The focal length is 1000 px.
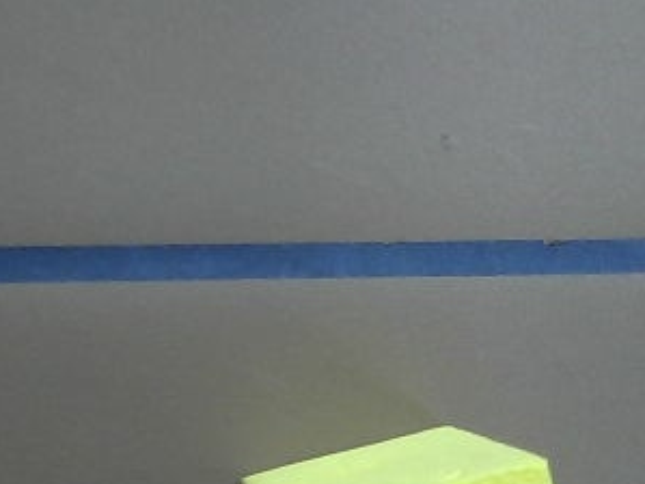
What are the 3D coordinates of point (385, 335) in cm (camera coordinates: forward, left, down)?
(28.1, -1.7, 2.6)

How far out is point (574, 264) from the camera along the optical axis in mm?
295

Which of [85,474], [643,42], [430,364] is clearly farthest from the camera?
[643,42]

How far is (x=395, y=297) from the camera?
282mm

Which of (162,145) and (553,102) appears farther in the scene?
(553,102)

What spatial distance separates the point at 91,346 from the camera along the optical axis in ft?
0.864

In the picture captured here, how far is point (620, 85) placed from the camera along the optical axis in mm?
302

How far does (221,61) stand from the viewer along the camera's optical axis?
277 millimetres

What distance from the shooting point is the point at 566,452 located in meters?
0.289

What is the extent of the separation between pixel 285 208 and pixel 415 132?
0.140 feet

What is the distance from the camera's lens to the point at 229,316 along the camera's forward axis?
27.2 cm

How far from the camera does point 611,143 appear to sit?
0.300 metres

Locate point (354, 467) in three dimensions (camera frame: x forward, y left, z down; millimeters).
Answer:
(254, -8, 57)

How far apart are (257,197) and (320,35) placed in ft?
0.160

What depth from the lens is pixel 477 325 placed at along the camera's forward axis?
28.7 cm

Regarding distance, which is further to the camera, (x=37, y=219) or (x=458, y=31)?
(x=458, y=31)

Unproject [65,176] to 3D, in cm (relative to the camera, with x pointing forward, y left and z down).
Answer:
(26.6, 6.9, -1.8)

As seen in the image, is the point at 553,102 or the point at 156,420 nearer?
the point at 156,420

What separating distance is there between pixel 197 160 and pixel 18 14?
63mm

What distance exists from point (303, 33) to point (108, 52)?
2.13 inches

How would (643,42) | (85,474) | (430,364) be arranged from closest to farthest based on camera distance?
1. (85,474)
2. (430,364)
3. (643,42)

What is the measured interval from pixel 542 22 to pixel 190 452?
0.157m

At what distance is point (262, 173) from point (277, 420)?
0.068 meters
